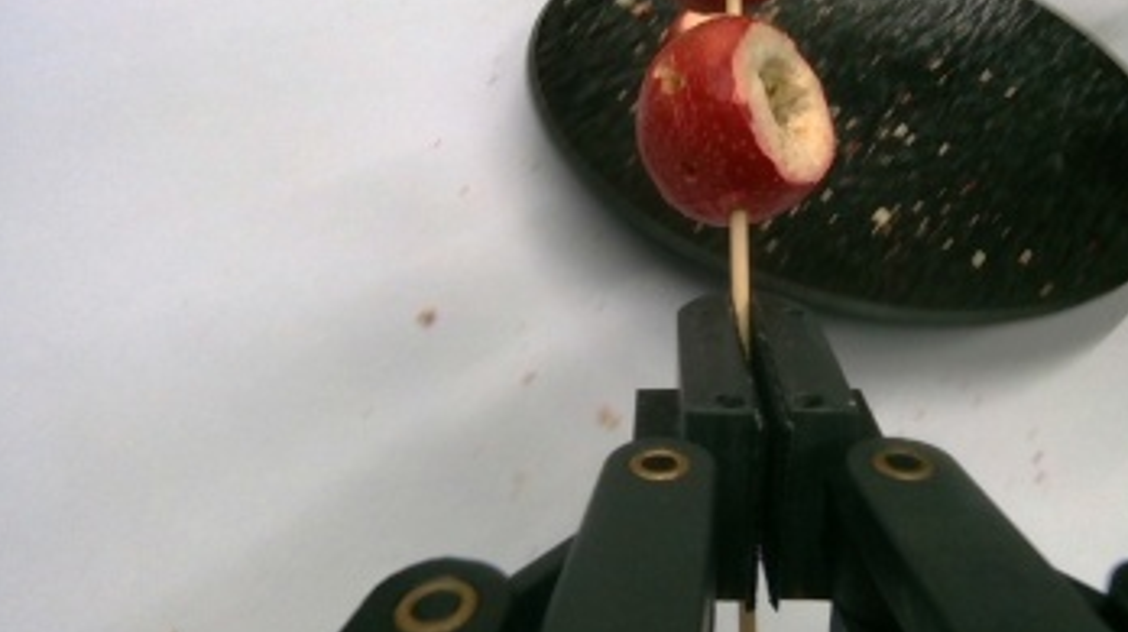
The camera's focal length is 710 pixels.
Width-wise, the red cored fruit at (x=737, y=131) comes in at 2.5 cm.
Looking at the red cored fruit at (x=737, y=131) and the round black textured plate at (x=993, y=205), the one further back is the round black textured plate.
